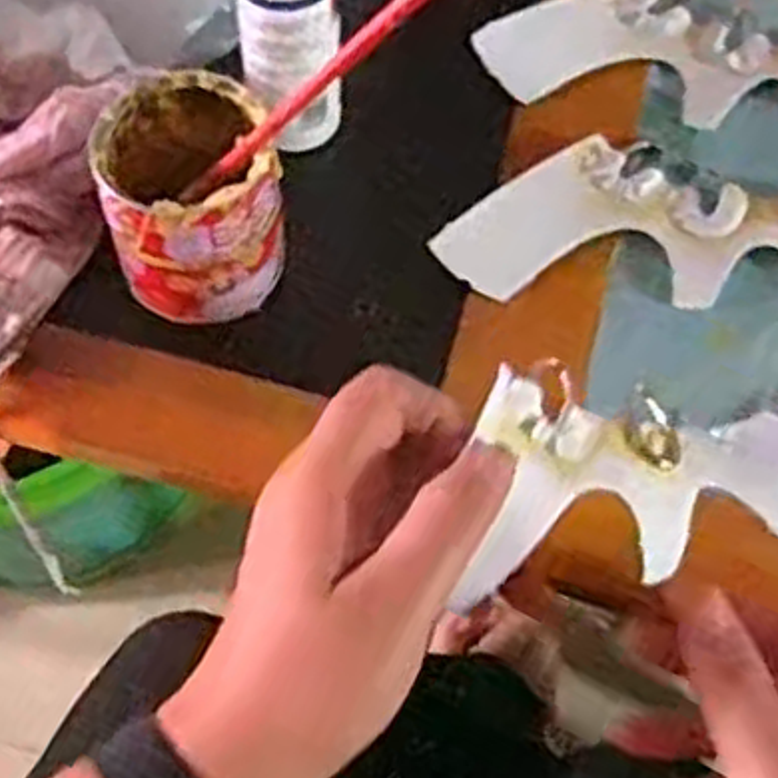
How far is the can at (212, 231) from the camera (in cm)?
44.5
